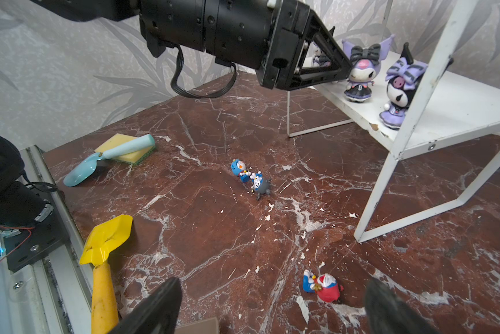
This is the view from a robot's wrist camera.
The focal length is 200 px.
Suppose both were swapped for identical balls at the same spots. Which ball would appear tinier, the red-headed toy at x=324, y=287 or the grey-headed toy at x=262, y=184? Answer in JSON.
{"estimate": "the grey-headed toy"}
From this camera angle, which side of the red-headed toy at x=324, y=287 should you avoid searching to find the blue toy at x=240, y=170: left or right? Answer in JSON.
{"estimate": "right"}
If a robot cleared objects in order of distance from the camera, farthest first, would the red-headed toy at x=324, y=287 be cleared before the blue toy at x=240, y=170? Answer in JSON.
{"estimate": "no"}
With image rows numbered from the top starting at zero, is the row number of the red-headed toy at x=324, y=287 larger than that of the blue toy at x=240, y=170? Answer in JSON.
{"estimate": "yes"}
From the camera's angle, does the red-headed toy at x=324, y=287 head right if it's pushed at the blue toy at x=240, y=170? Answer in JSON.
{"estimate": "no"}
